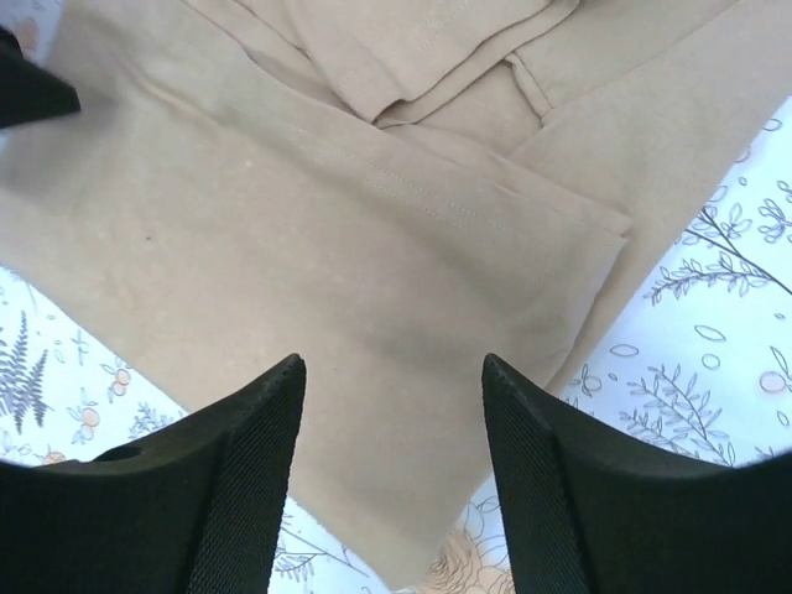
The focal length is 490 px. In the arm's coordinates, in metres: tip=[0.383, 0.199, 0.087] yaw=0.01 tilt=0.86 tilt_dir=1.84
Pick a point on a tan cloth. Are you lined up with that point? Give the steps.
Tan cloth: pixel (218, 209)
Going straight down, the gripper lands at: (440, 336)
Gap right in the picture ≈ -0.114 m
Gap up in the picture ≈ 0.061 m
Picture right, in the arm's axes = (cos(yaw), sin(yaw)) = (cos(0.01), sin(0.01)) = (1.000, 0.010)
Picture up, in the arm's axes = (-sin(yaw), cos(yaw)) = (-0.010, 1.000)
Move = gap right * picture right + gap up * picture up = -0.114 * (1.000, 0.010) + 0.061 * (-0.010, 1.000) = (-0.115, 0.060) m
New position = tip + move = (0.383, 0.199) + (-0.115, 0.060) = (0.268, 0.259) m
Distance to move = sqrt((-0.115)^2 + 0.060^2) = 0.130 m
Lined up (within 0.02 m)? 0.130 >= 0.02, so no
